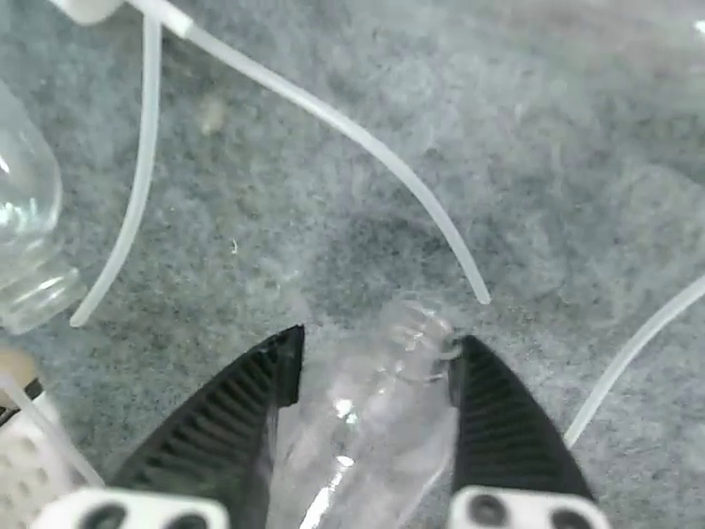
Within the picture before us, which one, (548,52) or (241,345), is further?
(241,345)

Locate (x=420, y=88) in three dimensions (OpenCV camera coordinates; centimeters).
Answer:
(1.3, -4.1, 11.4)

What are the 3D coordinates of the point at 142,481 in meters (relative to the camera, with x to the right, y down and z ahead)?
(-0.036, 0.035, 0.081)

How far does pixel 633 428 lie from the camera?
0.14 metres

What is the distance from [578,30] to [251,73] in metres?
0.07

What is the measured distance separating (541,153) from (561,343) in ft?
0.17

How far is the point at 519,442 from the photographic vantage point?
3.70 inches

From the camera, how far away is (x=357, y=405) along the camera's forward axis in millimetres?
149

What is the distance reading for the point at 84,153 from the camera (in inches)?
4.87

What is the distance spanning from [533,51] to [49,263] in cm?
13.3

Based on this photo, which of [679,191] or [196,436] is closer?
[196,436]

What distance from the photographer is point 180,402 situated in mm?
145

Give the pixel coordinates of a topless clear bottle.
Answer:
(380, 413)

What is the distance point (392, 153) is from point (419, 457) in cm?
9.4

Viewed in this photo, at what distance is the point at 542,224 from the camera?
0.12 m

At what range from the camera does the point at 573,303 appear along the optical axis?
12.9 cm

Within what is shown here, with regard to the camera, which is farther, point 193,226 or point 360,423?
point 360,423

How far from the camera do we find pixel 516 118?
115 mm
